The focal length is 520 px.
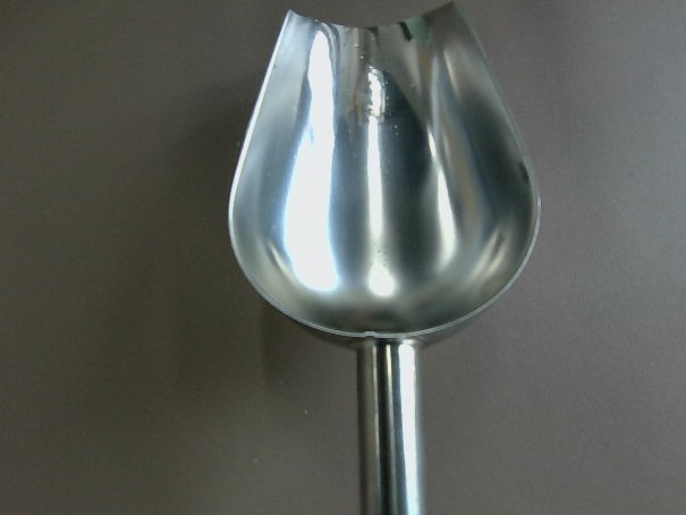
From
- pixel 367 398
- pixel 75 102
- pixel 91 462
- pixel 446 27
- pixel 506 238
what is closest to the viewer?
pixel 367 398

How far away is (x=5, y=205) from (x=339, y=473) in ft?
0.607

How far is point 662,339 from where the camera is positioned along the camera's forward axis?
0.217 m

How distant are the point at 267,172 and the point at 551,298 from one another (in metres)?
0.134

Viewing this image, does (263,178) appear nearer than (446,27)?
Yes

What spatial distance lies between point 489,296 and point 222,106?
0.152 metres

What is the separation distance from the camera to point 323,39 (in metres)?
0.181

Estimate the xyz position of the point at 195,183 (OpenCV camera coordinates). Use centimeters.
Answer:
(-6.5, -3.3, 23.2)

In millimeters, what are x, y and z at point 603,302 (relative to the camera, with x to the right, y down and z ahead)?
(110, 19, 220)

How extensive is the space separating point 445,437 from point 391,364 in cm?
9.7

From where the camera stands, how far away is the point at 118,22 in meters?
0.244

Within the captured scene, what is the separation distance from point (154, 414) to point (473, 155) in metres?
0.162

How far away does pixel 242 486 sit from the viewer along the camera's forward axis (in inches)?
8.32

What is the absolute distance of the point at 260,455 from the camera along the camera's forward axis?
213 millimetres

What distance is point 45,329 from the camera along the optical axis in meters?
0.223

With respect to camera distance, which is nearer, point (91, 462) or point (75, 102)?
point (91, 462)

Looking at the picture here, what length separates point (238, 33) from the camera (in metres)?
0.242

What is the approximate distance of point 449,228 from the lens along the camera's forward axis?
0.515ft

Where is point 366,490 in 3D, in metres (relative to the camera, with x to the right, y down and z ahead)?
(0.006, 0.056, 0.126)

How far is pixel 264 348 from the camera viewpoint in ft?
0.721

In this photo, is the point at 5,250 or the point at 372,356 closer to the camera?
the point at 372,356

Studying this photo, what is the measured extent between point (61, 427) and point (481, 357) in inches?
6.93

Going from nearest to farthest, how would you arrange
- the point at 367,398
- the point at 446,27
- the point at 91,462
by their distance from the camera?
1. the point at 367,398
2. the point at 446,27
3. the point at 91,462
